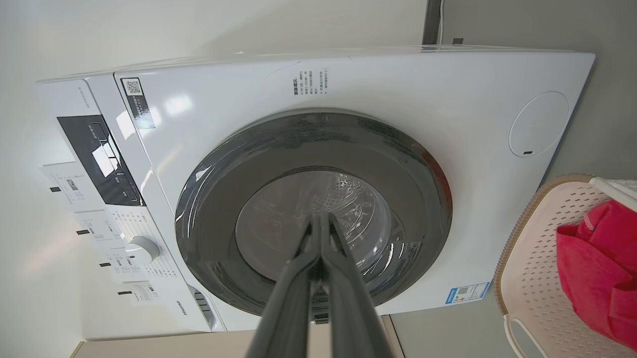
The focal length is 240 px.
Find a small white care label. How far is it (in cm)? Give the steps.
Position in the image: (465, 294)
Edge pixels: (447, 297), (486, 290)
Span in the image = √((486 − 447)² + (297 − 290)²) = 40 px
Real span ≈ 9.5 cm
Depth = focal length × real span / span in the image = 240 × 9.5 / 40 = 57.0 cm
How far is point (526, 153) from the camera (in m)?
0.385
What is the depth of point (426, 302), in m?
0.598
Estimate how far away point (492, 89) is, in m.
0.331
